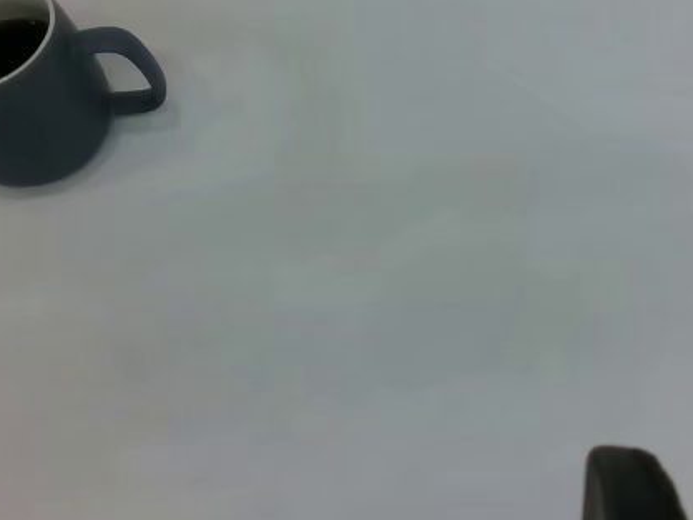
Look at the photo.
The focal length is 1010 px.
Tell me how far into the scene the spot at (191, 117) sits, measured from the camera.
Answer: 582 mm.
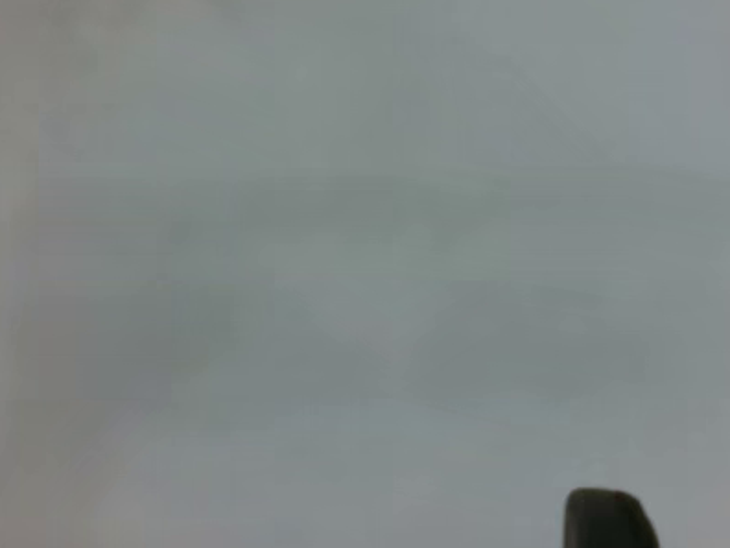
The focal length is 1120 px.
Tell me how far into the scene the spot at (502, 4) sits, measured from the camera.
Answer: 607 mm.
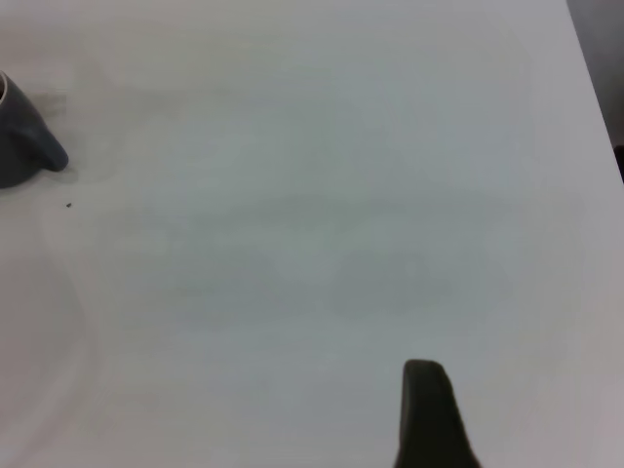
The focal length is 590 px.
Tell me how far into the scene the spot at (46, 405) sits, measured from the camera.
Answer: 467 mm.
